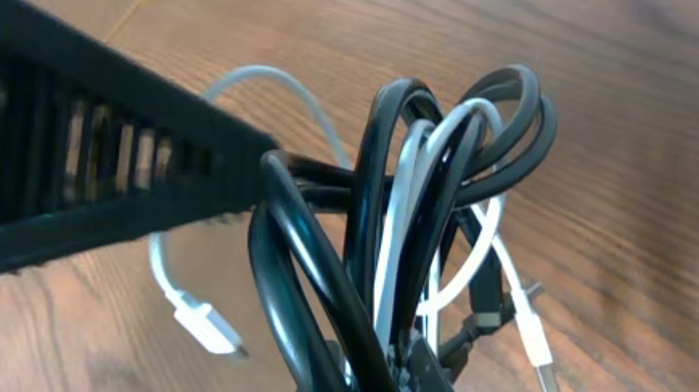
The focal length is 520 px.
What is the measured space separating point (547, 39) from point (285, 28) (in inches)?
11.44

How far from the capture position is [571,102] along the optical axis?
32.6 centimetres

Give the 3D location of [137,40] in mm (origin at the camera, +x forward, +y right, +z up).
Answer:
(761, -306, 224)

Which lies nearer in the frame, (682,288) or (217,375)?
(682,288)

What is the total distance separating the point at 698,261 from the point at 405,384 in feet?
0.76

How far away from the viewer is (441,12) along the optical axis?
431 mm

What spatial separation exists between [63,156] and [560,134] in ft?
0.94

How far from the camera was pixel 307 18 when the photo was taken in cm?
54.0

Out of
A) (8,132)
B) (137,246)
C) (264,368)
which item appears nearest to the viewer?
(8,132)

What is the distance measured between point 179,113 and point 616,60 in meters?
0.30

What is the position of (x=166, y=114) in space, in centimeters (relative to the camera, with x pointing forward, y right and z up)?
(11.4, -4.0, 1.8)

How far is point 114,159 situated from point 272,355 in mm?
277

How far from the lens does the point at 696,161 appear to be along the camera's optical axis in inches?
10.57

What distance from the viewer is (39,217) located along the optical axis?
10.5 centimetres

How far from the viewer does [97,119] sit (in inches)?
4.32

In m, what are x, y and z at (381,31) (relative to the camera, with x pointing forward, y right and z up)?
(0.463, 0.029, 0.145)

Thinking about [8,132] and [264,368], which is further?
[264,368]

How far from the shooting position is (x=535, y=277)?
0.29 metres

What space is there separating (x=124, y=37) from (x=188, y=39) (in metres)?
0.19

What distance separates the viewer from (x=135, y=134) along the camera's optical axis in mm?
113

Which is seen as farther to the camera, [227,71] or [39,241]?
[227,71]

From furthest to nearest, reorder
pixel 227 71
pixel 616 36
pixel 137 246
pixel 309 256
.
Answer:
1. pixel 227 71
2. pixel 137 246
3. pixel 616 36
4. pixel 309 256

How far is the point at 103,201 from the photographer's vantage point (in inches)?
4.31
